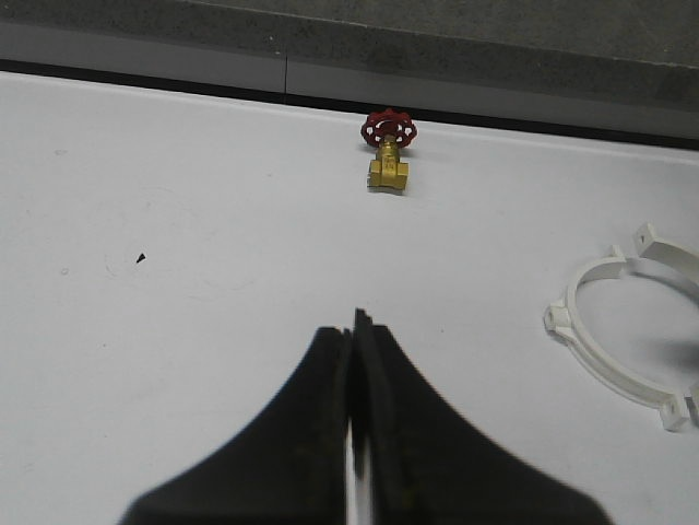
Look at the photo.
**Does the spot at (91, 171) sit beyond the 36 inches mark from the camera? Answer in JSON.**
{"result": false}

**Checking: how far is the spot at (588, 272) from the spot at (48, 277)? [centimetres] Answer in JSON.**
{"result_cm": 40.1}

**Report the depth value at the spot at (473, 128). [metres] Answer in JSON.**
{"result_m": 0.571}

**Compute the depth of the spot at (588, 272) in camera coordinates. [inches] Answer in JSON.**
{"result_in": 16.6}

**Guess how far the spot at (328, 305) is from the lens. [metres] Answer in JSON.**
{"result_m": 0.392}

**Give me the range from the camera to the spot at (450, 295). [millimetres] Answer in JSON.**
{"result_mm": 410}

